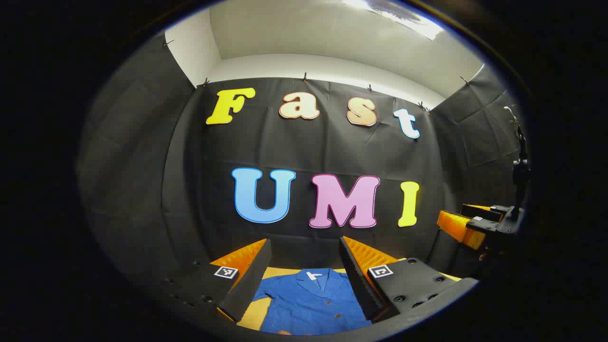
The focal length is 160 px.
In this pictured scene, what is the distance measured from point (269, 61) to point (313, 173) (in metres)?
1.04

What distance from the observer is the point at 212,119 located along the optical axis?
0.75 meters

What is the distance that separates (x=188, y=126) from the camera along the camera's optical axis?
2.352ft

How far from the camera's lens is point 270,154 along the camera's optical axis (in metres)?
0.74

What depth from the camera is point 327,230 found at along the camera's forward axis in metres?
0.72

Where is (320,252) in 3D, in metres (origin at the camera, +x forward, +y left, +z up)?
(0.709, -0.096, -0.473)

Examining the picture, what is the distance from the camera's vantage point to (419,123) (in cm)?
75.0

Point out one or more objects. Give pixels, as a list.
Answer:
- shirt (311,301)

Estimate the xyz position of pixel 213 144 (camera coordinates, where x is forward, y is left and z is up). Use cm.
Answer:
(73.7, 50.8, 19.2)

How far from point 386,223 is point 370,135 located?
571 millimetres

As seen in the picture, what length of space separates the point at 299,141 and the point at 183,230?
905 millimetres

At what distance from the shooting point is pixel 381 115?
2.571 feet

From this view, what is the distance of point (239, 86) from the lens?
768 millimetres

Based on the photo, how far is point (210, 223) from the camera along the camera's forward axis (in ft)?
2.33

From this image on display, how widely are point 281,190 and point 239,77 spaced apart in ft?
3.13
